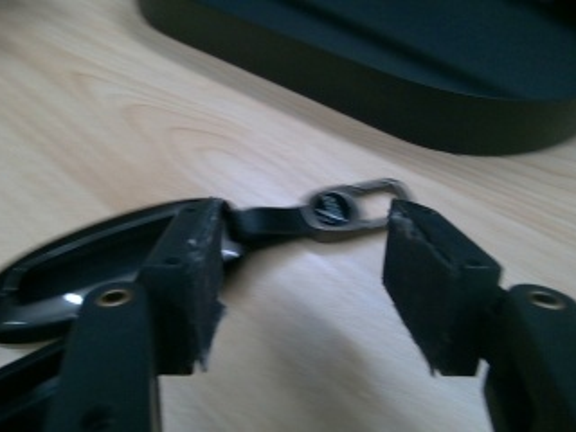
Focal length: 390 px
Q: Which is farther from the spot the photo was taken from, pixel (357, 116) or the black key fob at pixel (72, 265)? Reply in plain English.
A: Of pixel (357, 116) and the black key fob at pixel (72, 265), the more distant from the viewpoint is pixel (357, 116).
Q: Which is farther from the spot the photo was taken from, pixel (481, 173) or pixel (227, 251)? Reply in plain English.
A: Of pixel (481, 173) and pixel (227, 251), the more distant from the viewpoint is pixel (481, 173).
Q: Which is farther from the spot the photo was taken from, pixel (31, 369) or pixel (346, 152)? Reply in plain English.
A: Of pixel (31, 369) and pixel (346, 152), the more distant from the viewpoint is pixel (346, 152).
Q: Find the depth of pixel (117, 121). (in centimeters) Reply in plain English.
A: Relative to the camera, pixel (117, 121) sits at a depth of 18.9 centimetres.
